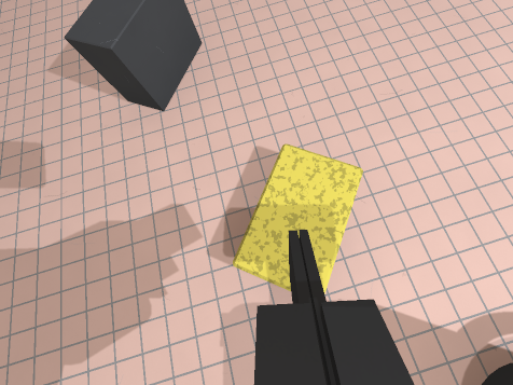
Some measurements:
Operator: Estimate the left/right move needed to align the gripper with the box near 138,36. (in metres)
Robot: Left by 0.100 m
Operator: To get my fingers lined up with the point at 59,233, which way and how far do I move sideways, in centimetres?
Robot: Left by 17.0 cm
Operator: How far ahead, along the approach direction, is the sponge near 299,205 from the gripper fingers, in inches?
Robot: 2.2 in
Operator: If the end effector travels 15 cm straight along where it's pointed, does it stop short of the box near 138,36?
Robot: No
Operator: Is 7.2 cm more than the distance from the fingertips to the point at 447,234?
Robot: No
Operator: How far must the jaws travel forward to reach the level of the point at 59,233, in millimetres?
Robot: 83 mm
